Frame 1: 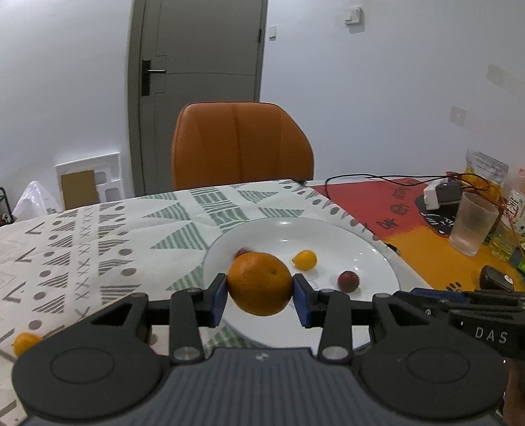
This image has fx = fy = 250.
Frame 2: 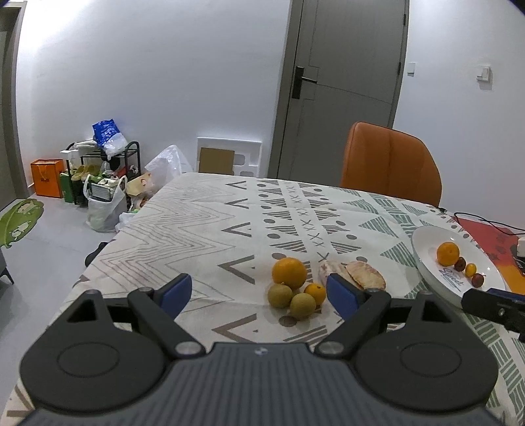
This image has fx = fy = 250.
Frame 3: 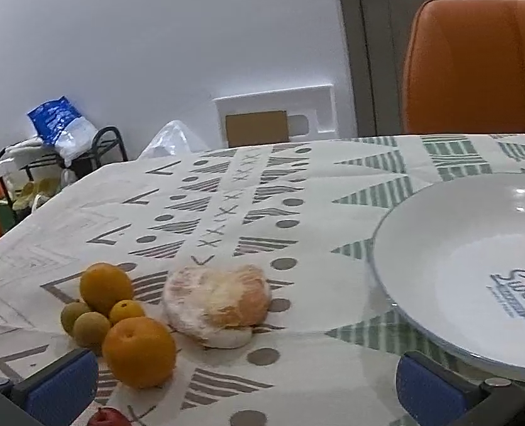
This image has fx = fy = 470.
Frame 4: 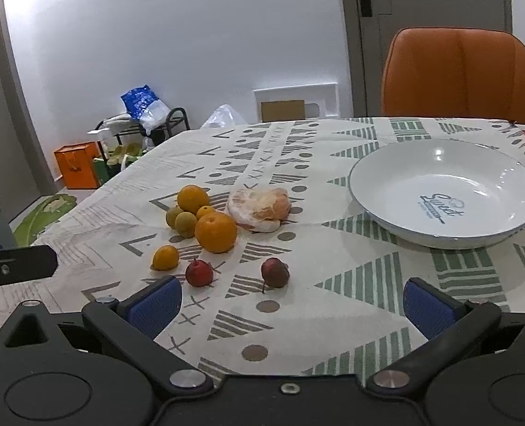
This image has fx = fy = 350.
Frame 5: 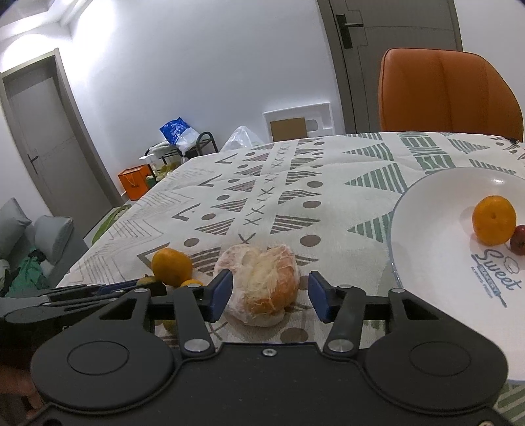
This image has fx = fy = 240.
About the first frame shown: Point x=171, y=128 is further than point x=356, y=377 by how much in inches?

57.4 inches.

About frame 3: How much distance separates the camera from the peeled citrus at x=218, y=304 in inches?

10.9 inches.

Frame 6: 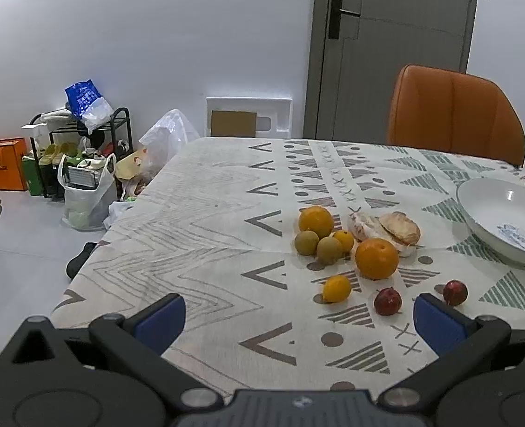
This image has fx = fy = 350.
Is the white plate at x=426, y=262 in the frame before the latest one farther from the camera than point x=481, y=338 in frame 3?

No.

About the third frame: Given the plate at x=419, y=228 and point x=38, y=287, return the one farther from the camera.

Point x=38, y=287.

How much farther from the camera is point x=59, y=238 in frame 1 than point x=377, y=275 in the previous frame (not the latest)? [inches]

5.2 inches.

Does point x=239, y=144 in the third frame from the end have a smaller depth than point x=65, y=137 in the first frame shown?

Yes.

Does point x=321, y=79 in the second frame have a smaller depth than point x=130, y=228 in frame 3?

No.

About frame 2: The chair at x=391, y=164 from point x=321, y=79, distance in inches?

39.3 inches.

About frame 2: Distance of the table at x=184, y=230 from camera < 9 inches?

No.

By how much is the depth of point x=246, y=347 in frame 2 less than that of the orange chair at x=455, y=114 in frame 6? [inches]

32.1 inches.

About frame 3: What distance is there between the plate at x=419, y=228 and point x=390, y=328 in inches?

3.2 inches.

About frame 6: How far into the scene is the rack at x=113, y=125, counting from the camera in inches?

68.0 inches.

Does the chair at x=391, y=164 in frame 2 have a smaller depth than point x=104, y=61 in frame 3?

Yes.

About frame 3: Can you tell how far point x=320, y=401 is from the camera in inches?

8.9 inches.

